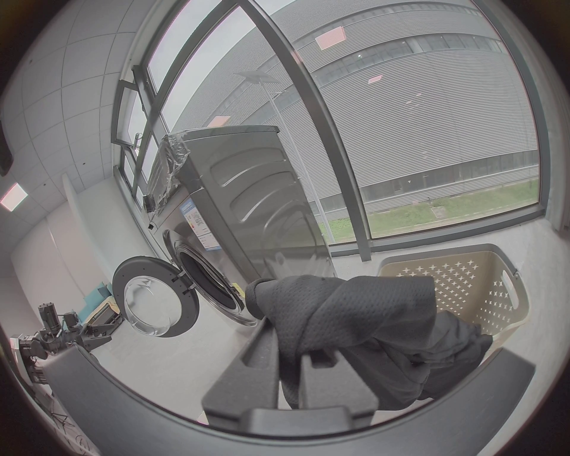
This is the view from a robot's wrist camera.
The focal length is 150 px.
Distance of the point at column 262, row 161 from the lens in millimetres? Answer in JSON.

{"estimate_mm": 399}

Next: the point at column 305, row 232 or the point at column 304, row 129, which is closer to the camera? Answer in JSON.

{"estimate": "point at column 305, row 232"}

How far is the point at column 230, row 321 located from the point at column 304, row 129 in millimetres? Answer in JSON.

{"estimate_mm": 1094}

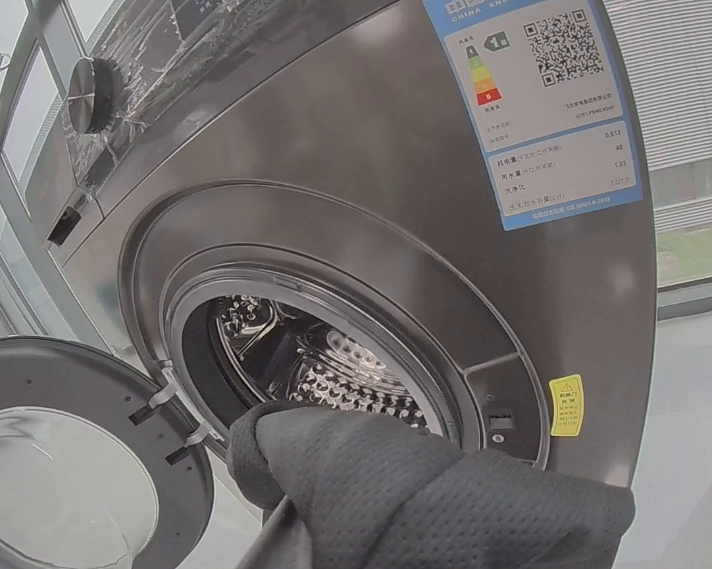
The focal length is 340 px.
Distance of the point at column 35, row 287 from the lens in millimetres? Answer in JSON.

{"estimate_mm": 2482}

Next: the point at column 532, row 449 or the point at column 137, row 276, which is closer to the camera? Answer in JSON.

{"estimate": "point at column 532, row 449"}

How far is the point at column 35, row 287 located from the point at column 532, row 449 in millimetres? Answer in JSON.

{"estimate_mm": 3940}

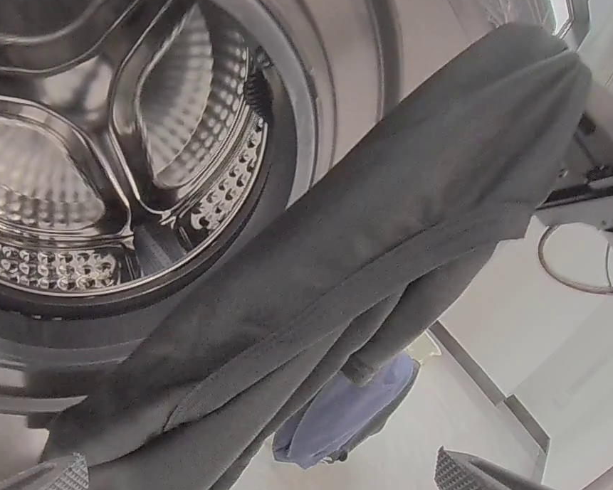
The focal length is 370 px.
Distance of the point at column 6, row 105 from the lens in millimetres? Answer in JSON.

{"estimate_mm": 349}

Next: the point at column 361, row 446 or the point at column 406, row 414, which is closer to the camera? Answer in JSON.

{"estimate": "point at column 361, row 446"}

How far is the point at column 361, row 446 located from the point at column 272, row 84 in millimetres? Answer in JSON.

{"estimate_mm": 1005}

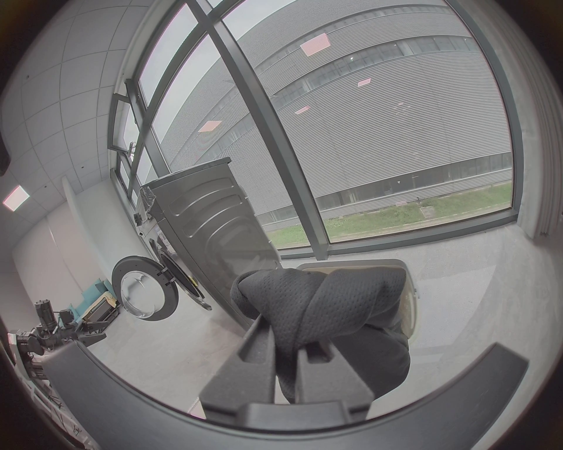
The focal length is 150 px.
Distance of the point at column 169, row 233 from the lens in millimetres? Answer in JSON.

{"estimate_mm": 404}

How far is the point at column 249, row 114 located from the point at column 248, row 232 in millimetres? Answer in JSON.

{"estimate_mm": 772}

